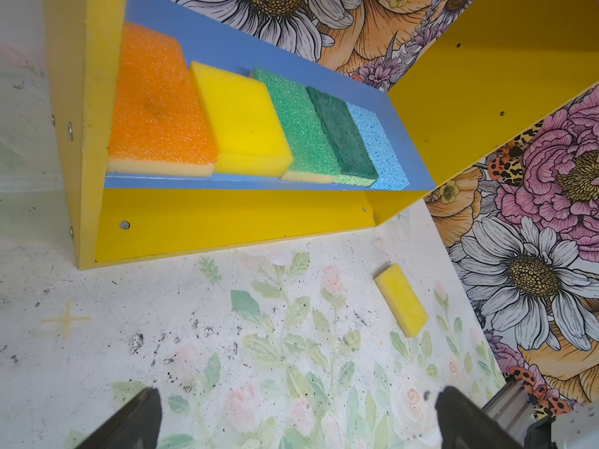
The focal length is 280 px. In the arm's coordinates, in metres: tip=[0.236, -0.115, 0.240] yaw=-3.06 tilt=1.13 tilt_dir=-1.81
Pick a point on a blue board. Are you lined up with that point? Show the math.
Blue board: pixel (219, 46)
Where the gripper would land if it went straight down: (157, 427)
Offset right in the picture ≈ -0.045 m, ignoring height (the point only appears right of the landing spot because of the viewpoint)
Offset up in the picture ≈ 0.311 m
Picture right, in the arm's axes = (cos(yaw), sin(yaw)) = (cos(-3.06), sin(-3.06)) = (-0.997, -0.082)
Picture up, in the arm's axes = (-sin(yaw), cos(yaw)) = (0.082, -0.997)
Move = offset right * picture right + offset up * picture up = -0.045 * (-0.997, -0.082) + 0.311 * (0.082, -0.997) = (0.070, -0.306) m
Target = tip + move = (0.236, -0.115) + (0.070, -0.306) = (0.306, -0.421) m
Distance to move = sqrt(0.070^2 + (-0.306)^2) = 0.314 m
Lined up (within 0.02 m)? 0.314 >= 0.02, so no
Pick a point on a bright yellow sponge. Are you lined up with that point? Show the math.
Bright yellow sponge: pixel (233, 97)
Where the gripper would land if it went straight down: (157, 427)
Offset right in the picture ≈ -0.027 m, ignoring height (the point only appears right of the landing spot because of the viewpoint)
Offset up in the picture ≈ 0.215 m
Picture right, in the arm's axes = (cos(yaw), sin(yaw)) = (cos(-3.06), sin(-3.06)) = (-0.997, -0.082)
Picture up, in the arm's axes = (-sin(yaw), cos(yaw)) = (0.082, -0.997)
Move = offset right * picture right + offset up * picture up = -0.027 * (-0.997, -0.082) + 0.215 * (0.082, -0.997) = (0.045, -0.212) m
Target = tip + move = (0.236, -0.115) + (0.045, -0.212) = (0.281, -0.327) m
Distance to move = sqrt(0.045^2 + (-0.212)^2) = 0.217 m
Lined up (within 0.02 m)? 0.217 >= 0.02, so no
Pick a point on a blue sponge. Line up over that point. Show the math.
Blue sponge: pixel (393, 180)
Where the gripper would land if it went straight down: (157, 427)
Offset right in the picture ≈ 0.197 m
Offset up in the picture ≈ 0.258 m
Picture right, in the arm's axes = (cos(yaw), sin(yaw)) = (cos(-3.06), sin(-3.06)) = (-0.997, -0.082)
Picture up, in the arm's axes = (-sin(yaw), cos(yaw)) = (0.082, -0.997)
Move = offset right * picture right + offset up * picture up = 0.197 * (-0.997, -0.082) + 0.258 * (0.082, -0.997) = (-0.175, -0.273) m
Target = tip + move = (0.236, -0.115) + (-0.175, -0.273) = (0.061, -0.388) m
Distance to move = sqrt((-0.175)^2 + (-0.273)^2) = 0.324 m
Lined up to begin with (within 0.02 m)? 0.324 >= 0.02, so no
